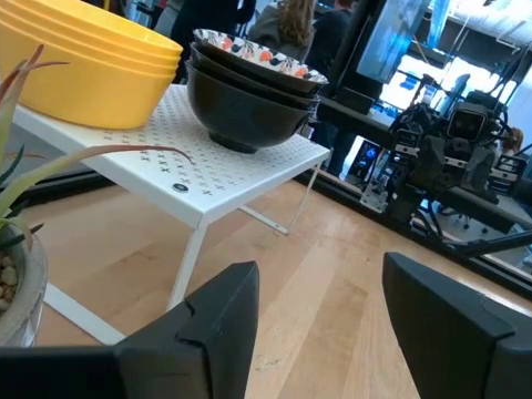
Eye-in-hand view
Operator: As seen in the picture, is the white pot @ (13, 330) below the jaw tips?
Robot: Yep.
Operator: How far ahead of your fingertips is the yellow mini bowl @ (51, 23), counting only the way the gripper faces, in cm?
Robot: 11.1 cm.
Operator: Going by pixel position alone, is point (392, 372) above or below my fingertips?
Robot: Below.
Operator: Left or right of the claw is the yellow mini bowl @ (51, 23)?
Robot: Left.
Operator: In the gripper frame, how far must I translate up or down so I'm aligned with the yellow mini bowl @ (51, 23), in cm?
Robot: Up: 8.0 cm.
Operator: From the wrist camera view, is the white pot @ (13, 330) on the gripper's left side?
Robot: Yep.
